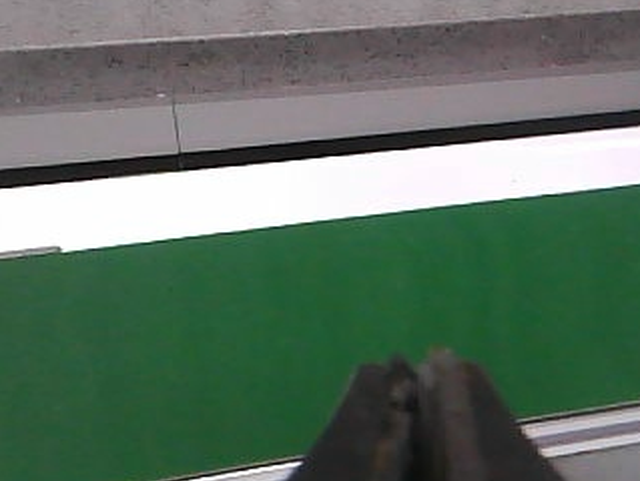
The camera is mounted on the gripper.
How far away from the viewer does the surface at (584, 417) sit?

38.2 centimeters

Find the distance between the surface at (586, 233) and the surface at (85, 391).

24.3 centimeters

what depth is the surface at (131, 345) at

42.7 centimeters

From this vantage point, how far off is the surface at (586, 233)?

47.6 centimeters

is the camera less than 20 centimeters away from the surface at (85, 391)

nope

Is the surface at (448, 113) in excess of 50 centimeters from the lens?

yep

